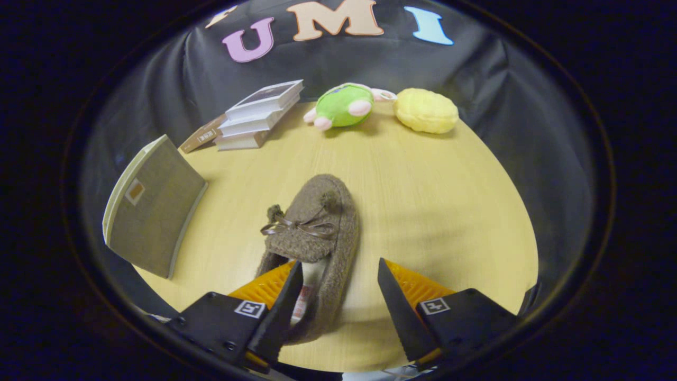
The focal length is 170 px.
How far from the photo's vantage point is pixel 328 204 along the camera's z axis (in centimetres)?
18.7

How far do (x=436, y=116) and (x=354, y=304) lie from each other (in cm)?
42.1

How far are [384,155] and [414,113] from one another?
14.6 cm

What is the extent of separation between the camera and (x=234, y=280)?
0.629ft

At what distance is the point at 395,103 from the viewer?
1.184 feet

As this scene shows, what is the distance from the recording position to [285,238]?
0.155 meters

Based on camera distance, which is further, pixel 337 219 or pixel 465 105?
pixel 465 105

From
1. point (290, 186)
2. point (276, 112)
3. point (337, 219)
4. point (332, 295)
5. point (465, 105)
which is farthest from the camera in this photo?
point (465, 105)

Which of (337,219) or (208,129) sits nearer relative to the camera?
(337,219)

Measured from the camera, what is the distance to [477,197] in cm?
24.7

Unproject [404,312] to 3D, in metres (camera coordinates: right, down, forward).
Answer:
(0.036, 0.076, 0.074)

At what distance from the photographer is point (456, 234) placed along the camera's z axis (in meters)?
0.211

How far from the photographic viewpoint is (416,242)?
21.2cm

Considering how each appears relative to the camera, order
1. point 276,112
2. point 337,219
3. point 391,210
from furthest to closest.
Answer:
point 276,112 > point 391,210 > point 337,219

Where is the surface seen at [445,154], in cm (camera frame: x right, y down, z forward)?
(22.1, -10.4, 31.3)

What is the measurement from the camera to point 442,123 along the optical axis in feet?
1.021

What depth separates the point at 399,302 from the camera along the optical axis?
85 mm

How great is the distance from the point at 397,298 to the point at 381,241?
0.130 m

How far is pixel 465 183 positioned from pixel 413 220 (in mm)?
151

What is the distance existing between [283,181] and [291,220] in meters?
0.159

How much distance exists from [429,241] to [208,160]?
0.571 metres

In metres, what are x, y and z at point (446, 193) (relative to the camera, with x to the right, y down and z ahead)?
(0.178, -0.007, 0.258)

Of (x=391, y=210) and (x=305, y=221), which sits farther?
(x=391, y=210)
